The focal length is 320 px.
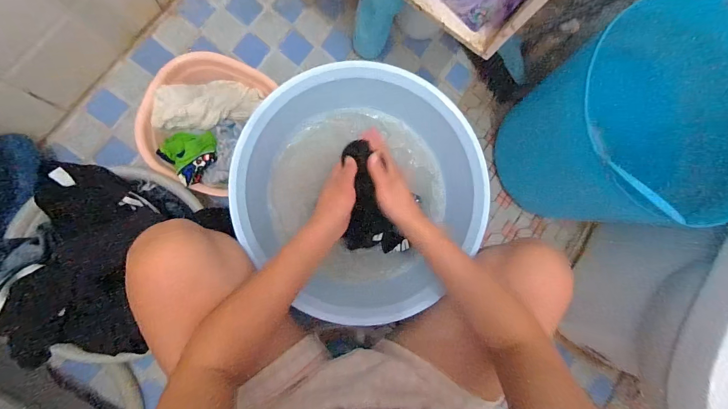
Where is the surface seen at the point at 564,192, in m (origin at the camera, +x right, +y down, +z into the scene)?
(0.584, -0.036, 0.930)

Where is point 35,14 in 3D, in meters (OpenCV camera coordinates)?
(-0.553, -0.320, 0.538)

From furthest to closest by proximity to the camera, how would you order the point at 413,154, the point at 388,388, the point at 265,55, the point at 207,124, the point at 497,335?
the point at 265,55 > the point at 207,124 > the point at 413,154 > the point at 388,388 > the point at 497,335

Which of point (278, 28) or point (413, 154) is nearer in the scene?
point (413, 154)

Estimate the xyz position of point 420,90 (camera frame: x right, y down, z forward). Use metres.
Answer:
(0.092, -0.187, 0.526)

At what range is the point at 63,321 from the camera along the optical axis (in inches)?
22.09

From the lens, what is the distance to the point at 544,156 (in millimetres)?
958

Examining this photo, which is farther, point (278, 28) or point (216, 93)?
point (278, 28)

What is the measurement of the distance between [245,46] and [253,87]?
147mm

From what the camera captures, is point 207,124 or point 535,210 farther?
point 535,210

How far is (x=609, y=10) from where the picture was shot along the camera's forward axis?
28.20 inches

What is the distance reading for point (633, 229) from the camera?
2.533 feet

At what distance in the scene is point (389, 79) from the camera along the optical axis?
521 millimetres

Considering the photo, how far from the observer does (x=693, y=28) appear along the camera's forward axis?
0.66 metres

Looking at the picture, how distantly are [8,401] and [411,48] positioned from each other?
1.06 m

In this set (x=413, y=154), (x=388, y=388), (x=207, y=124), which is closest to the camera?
(x=388, y=388)

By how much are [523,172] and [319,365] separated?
0.85 m

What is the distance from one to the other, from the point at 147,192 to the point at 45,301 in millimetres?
243

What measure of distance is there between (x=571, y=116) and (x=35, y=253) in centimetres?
122.1

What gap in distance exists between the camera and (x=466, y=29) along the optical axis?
0.50 m

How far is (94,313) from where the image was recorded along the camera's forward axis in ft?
1.92

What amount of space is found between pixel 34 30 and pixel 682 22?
124.3 centimetres

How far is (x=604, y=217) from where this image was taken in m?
0.85
